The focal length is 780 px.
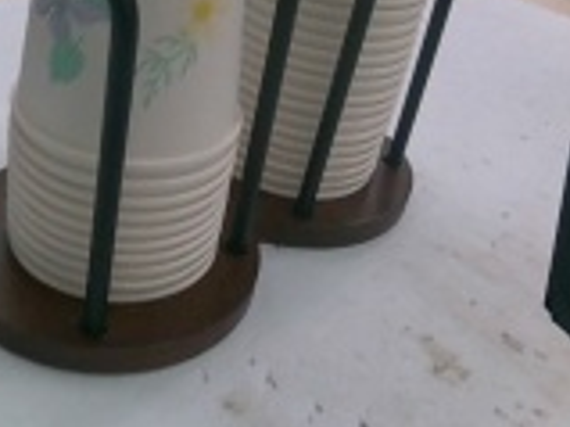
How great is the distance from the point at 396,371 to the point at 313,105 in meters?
0.10

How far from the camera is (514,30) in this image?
0.56 meters

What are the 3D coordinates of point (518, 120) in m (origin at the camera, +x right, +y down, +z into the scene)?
(0.124, -0.051, 0.437)

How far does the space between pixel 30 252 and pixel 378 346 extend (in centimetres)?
11.8

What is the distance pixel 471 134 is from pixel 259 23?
0.18 m

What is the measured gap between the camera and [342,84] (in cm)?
26.6

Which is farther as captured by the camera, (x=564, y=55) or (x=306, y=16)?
(x=564, y=55)

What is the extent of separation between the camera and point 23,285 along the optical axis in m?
0.23

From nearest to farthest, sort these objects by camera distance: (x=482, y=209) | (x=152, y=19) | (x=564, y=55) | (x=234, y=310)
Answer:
(x=152, y=19) → (x=234, y=310) → (x=482, y=209) → (x=564, y=55)

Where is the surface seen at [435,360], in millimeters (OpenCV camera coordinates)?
(49, 48, 269)

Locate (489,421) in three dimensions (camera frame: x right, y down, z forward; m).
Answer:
(0.062, 0.064, 0.252)

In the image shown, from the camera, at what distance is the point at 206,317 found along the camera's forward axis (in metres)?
0.25

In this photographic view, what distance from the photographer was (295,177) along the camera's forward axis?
30.1 cm

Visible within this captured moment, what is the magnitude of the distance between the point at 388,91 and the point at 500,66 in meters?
0.23

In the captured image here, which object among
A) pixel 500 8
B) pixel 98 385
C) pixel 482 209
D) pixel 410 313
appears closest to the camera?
pixel 98 385

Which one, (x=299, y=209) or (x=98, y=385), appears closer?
(x=98, y=385)

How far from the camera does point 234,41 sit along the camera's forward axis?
0.21m

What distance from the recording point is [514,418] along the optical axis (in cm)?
25.5

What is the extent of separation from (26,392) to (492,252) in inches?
7.64

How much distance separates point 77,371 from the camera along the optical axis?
228 millimetres

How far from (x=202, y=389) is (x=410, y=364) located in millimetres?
71

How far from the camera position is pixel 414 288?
29.7 cm

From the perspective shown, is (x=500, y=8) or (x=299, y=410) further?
(x=500, y=8)
